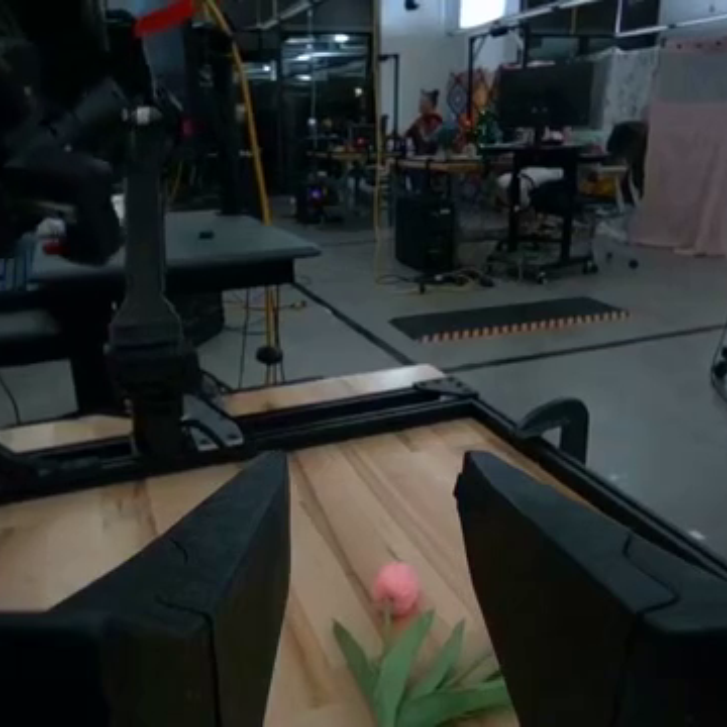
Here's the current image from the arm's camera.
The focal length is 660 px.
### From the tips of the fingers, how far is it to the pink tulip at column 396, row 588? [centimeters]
39.8 cm

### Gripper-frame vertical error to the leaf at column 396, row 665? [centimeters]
27.2 cm down

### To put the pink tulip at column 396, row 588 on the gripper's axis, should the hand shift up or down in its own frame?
down

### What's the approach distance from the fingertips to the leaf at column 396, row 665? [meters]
0.230 m

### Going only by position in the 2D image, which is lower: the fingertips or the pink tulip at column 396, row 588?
the pink tulip at column 396, row 588

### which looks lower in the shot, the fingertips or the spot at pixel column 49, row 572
the spot at pixel column 49, row 572

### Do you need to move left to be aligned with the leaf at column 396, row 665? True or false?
false

